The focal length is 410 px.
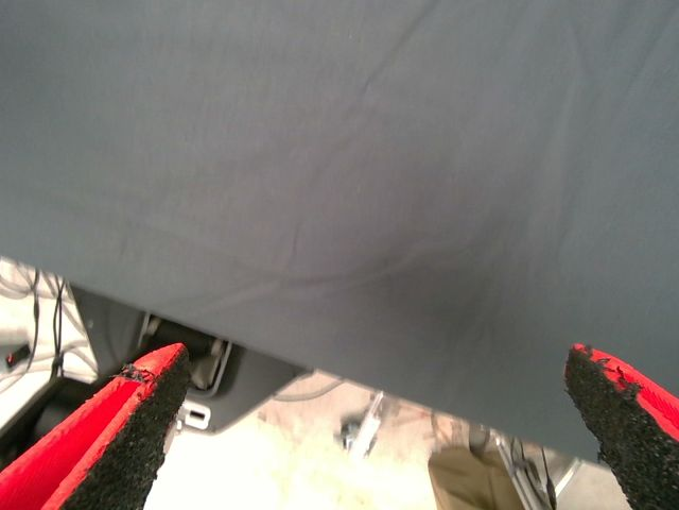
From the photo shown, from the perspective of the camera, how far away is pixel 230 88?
0.278 m

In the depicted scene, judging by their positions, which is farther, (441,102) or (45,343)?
(45,343)

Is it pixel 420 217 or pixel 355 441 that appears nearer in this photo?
pixel 420 217

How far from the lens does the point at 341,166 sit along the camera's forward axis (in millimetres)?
295

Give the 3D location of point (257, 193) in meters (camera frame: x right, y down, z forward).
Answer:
(-0.065, -0.041, 0.300)

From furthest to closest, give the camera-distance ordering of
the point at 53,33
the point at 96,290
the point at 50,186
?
1. the point at 96,290
2. the point at 50,186
3. the point at 53,33

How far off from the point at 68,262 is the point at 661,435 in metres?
0.366

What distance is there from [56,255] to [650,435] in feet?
1.213

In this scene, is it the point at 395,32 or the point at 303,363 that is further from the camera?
the point at 303,363

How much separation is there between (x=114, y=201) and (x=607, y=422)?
0.322m

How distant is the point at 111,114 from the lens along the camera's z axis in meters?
0.282

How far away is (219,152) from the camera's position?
0.290m

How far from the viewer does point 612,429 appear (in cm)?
8.1

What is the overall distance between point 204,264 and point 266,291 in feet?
0.173

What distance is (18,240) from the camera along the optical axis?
309 mm

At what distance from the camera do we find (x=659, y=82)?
276mm

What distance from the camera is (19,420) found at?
50.7cm

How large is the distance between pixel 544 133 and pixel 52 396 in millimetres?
664

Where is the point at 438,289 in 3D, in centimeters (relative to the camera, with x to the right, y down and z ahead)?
(7.4, 3.2, 32.4)

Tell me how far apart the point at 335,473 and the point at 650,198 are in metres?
1.419

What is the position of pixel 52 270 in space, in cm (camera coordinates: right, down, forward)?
(-23.0, 1.6, 31.7)

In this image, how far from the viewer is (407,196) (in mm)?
302

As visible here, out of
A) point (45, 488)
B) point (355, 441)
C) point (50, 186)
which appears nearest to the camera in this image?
point (45, 488)
